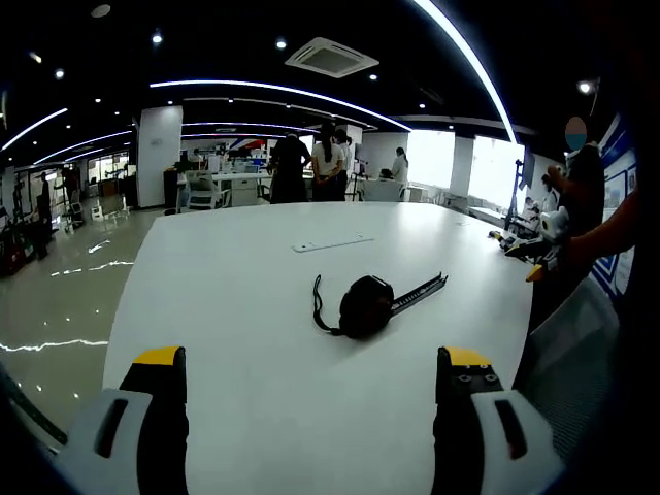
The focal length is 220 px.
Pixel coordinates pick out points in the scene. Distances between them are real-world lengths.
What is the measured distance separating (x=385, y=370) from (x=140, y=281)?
0.50 m

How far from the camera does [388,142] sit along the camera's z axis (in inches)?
247.95

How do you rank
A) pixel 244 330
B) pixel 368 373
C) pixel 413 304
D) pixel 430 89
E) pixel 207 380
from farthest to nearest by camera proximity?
pixel 430 89 > pixel 413 304 > pixel 244 330 > pixel 368 373 > pixel 207 380

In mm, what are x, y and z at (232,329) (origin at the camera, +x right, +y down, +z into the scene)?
(-131, 117, 291)

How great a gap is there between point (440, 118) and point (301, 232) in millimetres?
5751

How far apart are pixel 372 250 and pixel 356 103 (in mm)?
5398

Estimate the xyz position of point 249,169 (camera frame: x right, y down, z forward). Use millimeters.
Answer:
(-1865, -2113, 5180)

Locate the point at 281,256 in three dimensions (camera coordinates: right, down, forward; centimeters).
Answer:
(-10.0, 1.3, 54.4)

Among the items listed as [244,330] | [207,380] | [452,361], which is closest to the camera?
[452,361]

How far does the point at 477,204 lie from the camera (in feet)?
13.90

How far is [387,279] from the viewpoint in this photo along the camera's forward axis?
0.47 metres

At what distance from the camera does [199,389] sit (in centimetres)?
18.6

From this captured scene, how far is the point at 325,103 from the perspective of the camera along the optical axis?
16.559 feet

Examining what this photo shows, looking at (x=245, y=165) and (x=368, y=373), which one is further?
(x=245, y=165)

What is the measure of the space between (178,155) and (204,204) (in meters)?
3.09

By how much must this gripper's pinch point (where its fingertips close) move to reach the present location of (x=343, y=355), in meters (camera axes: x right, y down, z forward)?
(0.028, 0.083, 0.155)

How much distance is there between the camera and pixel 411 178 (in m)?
5.99

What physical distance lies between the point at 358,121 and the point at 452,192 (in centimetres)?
362.0

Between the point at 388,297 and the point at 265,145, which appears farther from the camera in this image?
the point at 265,145

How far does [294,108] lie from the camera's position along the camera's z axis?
5629 millimetres

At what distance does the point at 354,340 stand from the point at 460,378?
0.24m

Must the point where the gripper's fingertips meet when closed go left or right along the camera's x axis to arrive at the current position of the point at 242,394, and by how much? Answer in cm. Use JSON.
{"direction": "left", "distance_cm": 9.1}

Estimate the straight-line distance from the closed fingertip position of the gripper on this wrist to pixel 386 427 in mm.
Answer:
154

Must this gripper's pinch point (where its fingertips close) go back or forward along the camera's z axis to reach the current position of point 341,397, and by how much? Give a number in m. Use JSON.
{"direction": "forward", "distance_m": 0.092}

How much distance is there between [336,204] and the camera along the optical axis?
1280 millimetres

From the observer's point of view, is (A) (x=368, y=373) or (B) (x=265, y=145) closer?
(A) (x=368, y=373)

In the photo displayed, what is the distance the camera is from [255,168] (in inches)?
202.52
